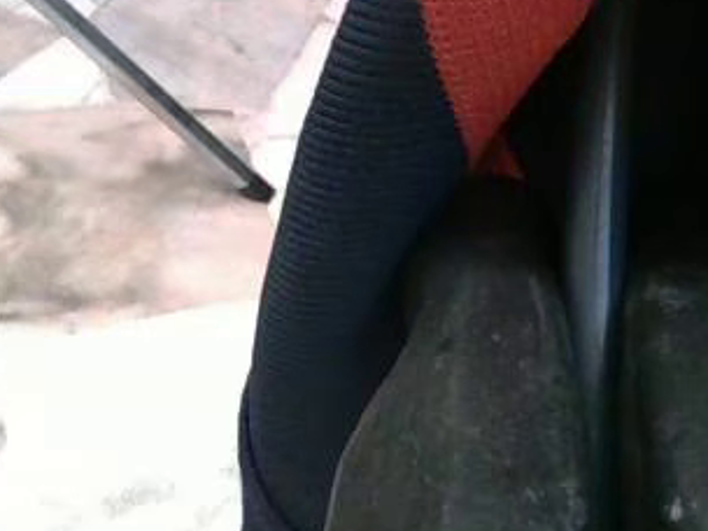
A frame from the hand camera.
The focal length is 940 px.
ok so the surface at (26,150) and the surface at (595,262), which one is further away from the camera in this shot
The surface at (26,150).

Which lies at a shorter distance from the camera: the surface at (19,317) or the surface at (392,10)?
The surface at (392,10).

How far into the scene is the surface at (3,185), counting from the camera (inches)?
About 43.9 inches.

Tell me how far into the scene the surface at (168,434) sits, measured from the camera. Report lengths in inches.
About 35.7 inches.

